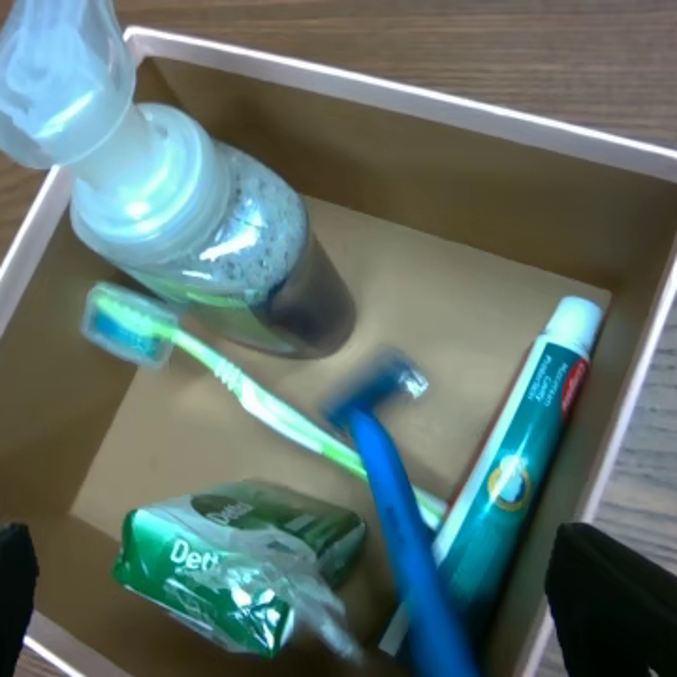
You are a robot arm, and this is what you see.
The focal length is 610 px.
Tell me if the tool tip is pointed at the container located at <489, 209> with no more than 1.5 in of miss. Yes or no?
no
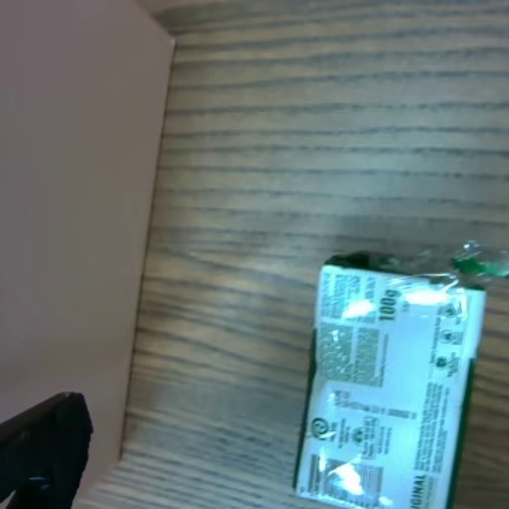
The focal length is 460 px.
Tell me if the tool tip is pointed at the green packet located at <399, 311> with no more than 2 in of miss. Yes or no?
yes
